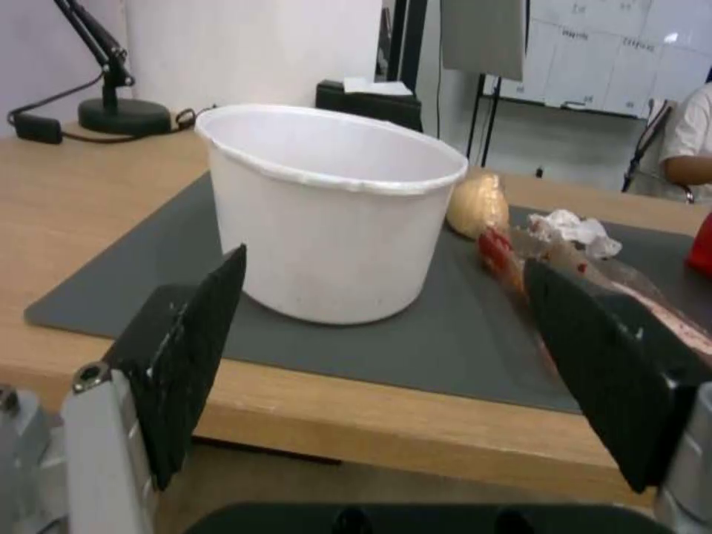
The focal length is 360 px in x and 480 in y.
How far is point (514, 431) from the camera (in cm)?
21.6
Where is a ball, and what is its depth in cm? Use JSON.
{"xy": [477, 206], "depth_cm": 42.0}
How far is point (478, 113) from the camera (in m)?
2.781
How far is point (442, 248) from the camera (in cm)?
40.5
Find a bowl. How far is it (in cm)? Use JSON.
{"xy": [327, 222], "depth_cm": 22.4}
